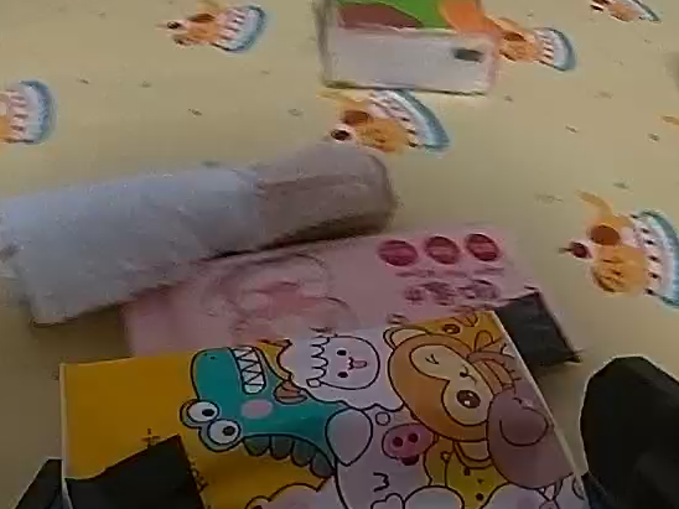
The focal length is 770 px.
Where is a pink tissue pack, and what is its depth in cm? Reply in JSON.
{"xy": [330, 286], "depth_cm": 15.8}
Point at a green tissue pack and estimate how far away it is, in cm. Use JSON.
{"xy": [404, 20], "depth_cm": 22.8}
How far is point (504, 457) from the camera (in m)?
0.103
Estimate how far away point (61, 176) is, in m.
0.198
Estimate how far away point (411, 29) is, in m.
0.226
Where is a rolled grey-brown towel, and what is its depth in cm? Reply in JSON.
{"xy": [181, 218], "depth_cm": 16.2}
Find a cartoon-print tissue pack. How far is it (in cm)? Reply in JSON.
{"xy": [330, 472], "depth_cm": 10.2}
